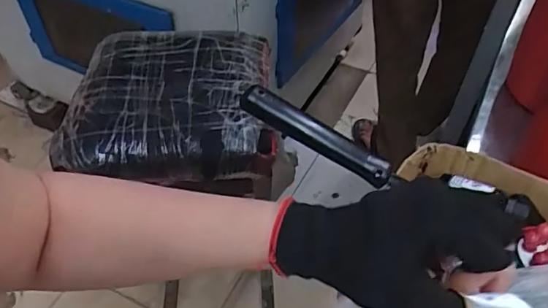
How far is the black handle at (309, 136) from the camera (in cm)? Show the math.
Edge pixels: (244, 93), (392, 181)
Real size: about 15.5 cm
Size in the image = sqrt((392 - 244)^2 + (181 - 93)^2) = 172 px
Focal length: about 490 px
Distance from the camera = focal length * real size / size in the image = 490 * 15.5 / 172 = 44.2 cm
